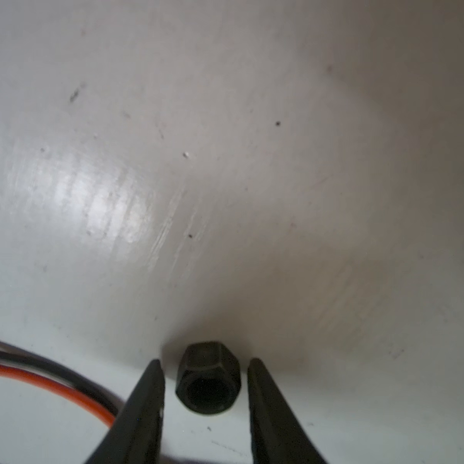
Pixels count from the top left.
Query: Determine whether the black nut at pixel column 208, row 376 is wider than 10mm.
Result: Yes.
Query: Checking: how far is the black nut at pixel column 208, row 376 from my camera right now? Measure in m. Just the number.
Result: 0.086
